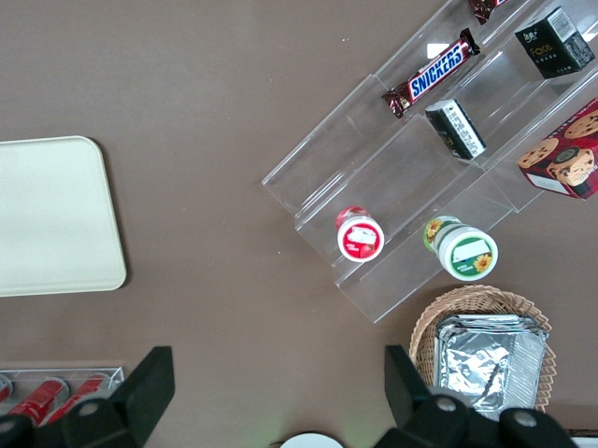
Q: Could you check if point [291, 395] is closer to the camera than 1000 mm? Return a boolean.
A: True
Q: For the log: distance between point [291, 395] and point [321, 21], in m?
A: Around 0.630 m.
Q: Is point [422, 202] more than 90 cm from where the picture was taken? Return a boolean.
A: False
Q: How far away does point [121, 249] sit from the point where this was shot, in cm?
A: Around 62.5 cm.
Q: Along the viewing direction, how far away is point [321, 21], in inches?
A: Around 21.0 in.
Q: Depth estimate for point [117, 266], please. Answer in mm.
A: Around 632 mm.
